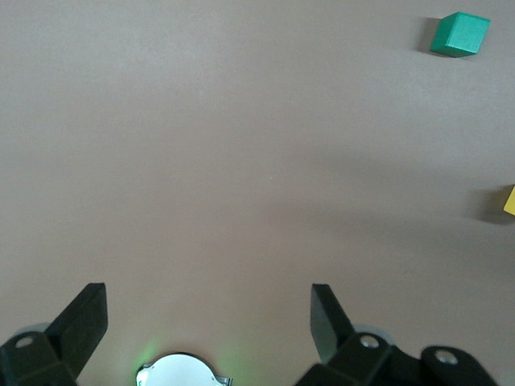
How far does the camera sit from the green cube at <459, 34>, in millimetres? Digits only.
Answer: 504
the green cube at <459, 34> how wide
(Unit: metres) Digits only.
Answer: 0.06
